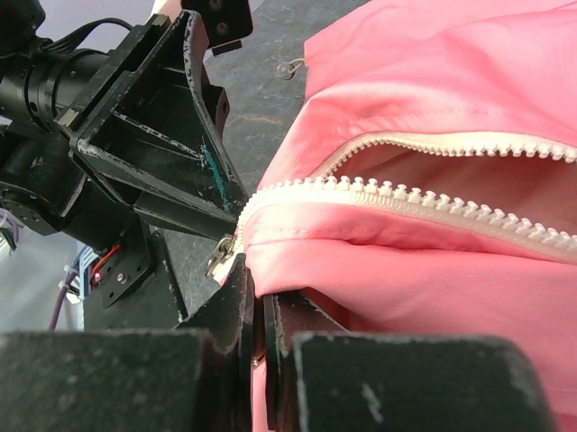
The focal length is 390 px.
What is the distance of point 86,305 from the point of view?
39.8 cm

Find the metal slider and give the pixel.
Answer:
(223, 255)

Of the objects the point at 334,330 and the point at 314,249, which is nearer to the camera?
the point at 334,330

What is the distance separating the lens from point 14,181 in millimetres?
318

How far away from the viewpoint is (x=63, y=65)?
212 mm

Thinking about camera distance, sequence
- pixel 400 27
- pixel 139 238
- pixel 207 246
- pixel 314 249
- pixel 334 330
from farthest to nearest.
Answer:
pixel 139 238, pixel 207 246, pixel 400 27, pixel 314 249, pixel 334 330

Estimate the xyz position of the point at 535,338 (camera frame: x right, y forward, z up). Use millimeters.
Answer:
(70, 113, -35)

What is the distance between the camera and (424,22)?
0.931ft

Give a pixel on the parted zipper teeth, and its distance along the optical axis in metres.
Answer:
[425,205], 0.106 metres

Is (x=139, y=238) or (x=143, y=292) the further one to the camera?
(x=139, y=238)

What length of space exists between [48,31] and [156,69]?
501mm

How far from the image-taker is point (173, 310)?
32.3cm

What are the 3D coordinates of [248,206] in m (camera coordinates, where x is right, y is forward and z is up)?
(-0.013, 0.122, 0.003)

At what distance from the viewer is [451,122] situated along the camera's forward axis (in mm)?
140

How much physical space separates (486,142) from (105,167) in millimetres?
156

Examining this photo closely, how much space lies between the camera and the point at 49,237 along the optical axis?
58.1cm

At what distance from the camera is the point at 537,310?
0.364 feet

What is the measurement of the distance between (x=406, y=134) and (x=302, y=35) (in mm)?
359

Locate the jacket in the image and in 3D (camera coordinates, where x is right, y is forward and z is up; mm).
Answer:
(471, 270), at (48, 106, -15)

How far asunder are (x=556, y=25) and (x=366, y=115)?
9.4cm
